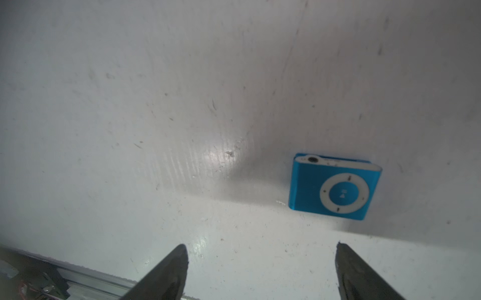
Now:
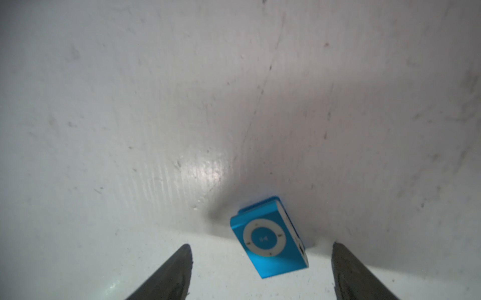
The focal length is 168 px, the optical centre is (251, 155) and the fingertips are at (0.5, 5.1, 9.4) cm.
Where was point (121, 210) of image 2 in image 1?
[161, 163]
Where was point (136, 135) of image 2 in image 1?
[171, 80]
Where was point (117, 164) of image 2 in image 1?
[154, 114]
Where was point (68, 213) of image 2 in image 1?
[114, 170]
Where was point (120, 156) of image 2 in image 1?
[156, 105]
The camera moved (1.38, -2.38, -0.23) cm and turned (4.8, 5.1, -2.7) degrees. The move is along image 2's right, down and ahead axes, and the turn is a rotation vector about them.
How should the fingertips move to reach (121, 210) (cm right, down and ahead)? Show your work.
Same point in image 1: (161, 163)
Lens distortion: small
Without the rotation = (161, 163) rotated by (-4.8, -5.1, 2.7) degrees = (139, 173)
Disparity in y = 173 - 210 = -37 px
Pixels from centre = 173 - 155 = 18 px
Depth = (focal length * move down - pixels from centre * move ahead) / disparity = (168 * (-2.38) - 18 * (-0.23)) / (-37) = (-399.84 - (-4.14)) / (-37) = -395.7 / (-37) = 10.7 cm
Right of the camera ~ -8.3 cm
Down from the camera ~ 3.3 cm
From the fingertips = (right, down, depth) - fingertips = (-8.3, 3.3, 10.7) - (0.5, 5.1, 9.4) = (-8.8, -1.8, 1.3) cm
Would closing now pinch that exact spot? no
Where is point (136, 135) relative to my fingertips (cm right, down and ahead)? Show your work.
Same point in image 1: (171, 80)
Lens distortion: small
Without the rotation = (171, 80) rotated by (-4.8, -5.1, 2.7) degrees = (158, 89)
Disparity in y = 89 - 135 = -46 px
Pixels from centre = 89 - 155 = -66 px
Depth = (focal length * move down - pixels from centre * move ahead) / disparity = (168 * (-2.38) - (-66) * (-0.23)) / (-46) = (-399.84 - 15.18) / (-46) = -415.02 / (-46) = 9.0 cm
Right of the camera = (x - centre x) * depth / focal length = (136 - 251) * 9.0 / 168 = -6.2 cm
Down from the camera = (y - centre y) * depth / focal length = (135 - 155) * 9.0 / 168 = -1.1 cm
From the fingertips = (right, down, depth) - fingertips = (-6.2, -1.1, 9.0) - (0.5, 5.1, 9.4) = (-6.7, -6.2, -0.4) cm
Would closing now pinch that exact spot? no
